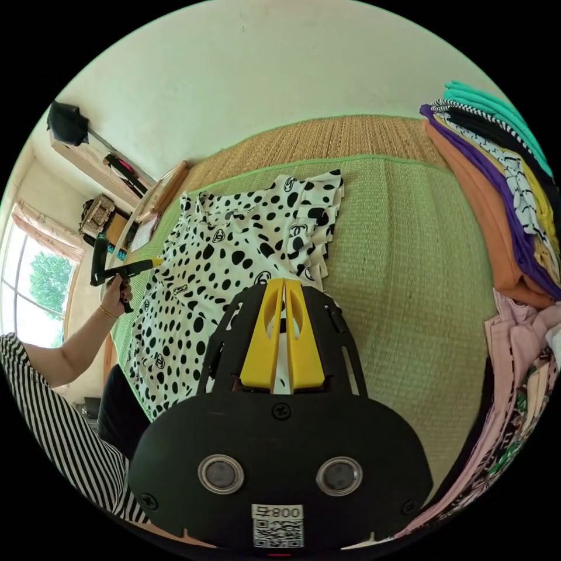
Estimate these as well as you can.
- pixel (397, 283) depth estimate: 7.2 in.
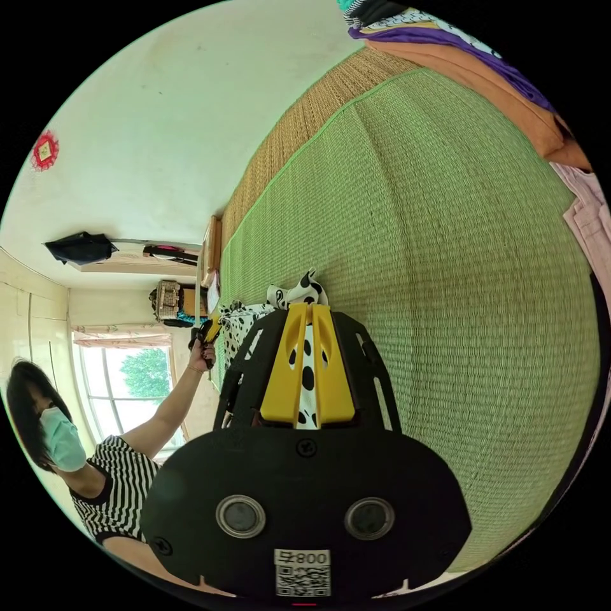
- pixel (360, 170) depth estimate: 7.3 in.
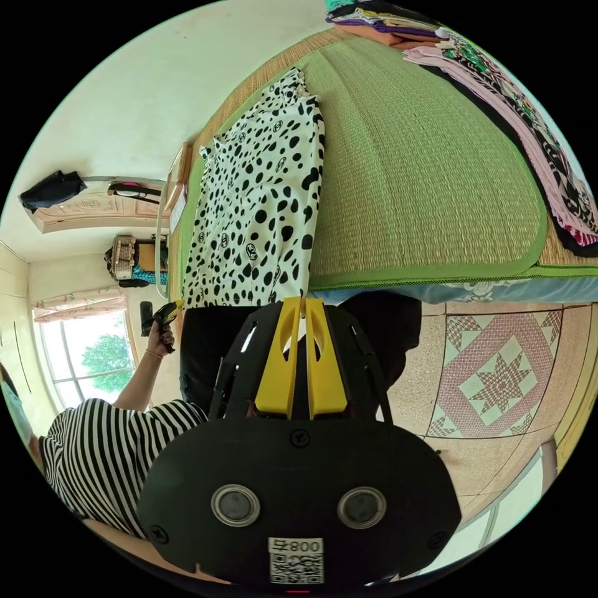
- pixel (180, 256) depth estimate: 31.8 in.
